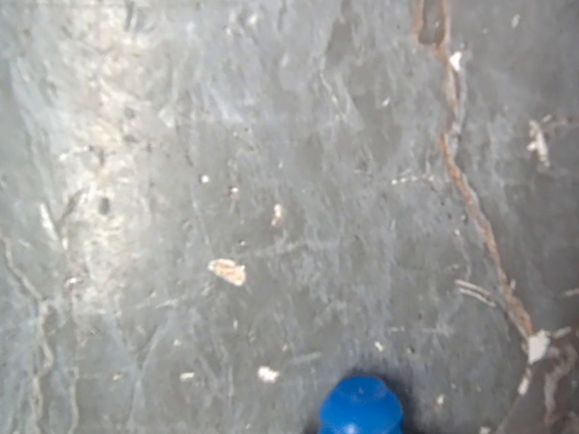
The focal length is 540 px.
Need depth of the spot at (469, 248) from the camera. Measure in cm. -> 8.7 centimeters
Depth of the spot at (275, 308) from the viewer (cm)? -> 9.5 centimeters
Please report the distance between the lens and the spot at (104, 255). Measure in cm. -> 9.7 centimeters
